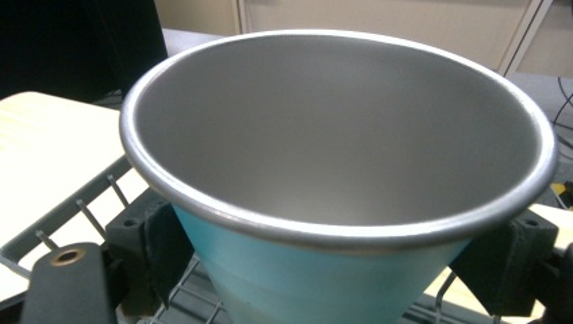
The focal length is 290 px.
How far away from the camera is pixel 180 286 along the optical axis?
0.611 feet

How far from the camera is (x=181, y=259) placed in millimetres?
82

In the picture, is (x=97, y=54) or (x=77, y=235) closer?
(x=77, y=235)

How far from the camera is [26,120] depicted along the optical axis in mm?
388

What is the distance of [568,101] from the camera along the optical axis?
64.87 inches

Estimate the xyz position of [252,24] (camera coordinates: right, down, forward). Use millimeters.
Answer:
(-162, -654, 1397)

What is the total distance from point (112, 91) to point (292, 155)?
1.370 meters

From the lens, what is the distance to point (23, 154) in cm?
33.5

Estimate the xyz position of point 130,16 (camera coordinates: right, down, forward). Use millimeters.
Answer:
(-549, -513, 1030)

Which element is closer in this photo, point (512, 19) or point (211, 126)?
point (211, 126)

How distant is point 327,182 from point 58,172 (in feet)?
1.037

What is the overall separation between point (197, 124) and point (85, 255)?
0.147 feet

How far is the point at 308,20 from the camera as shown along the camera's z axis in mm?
1310

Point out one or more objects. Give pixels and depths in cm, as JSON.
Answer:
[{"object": "teal cup", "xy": [304, 269], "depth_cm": 4.7}]

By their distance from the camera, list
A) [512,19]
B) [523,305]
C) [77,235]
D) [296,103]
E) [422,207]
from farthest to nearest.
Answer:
[512,19] > [77,235] > [296,103] > [422,207] > [523,305]

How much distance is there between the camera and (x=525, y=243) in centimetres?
6.5

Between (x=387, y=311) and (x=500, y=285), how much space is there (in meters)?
0.029

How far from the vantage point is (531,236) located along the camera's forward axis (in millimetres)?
64
